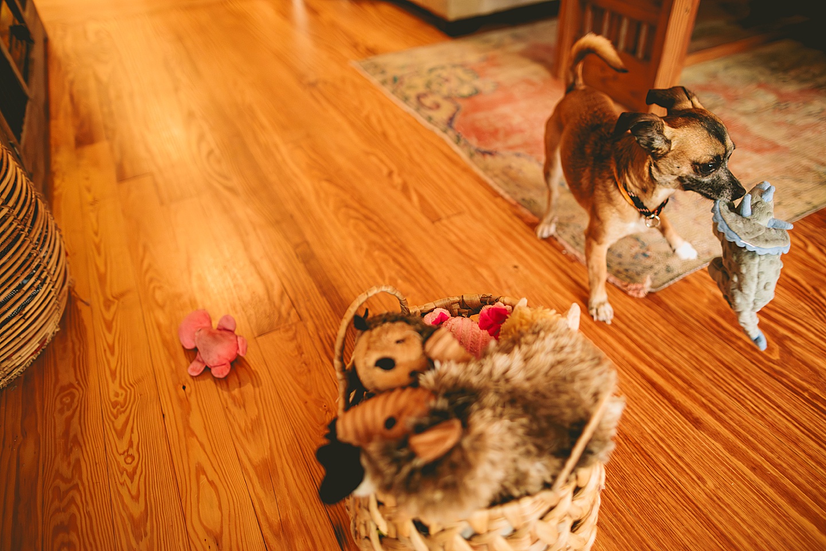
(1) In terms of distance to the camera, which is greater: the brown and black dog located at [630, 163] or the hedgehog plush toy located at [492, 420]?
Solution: The more distant is the brown and black dog.
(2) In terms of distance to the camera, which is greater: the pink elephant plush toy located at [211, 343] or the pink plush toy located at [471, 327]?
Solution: The more distant is the pink elephant plush toy.
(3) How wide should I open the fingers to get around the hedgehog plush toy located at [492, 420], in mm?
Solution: It's about 194 mm across.
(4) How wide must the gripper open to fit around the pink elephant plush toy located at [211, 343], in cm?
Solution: About 10 cm, judging by the image.
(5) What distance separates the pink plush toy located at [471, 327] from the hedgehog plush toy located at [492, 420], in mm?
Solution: About 183 mm.
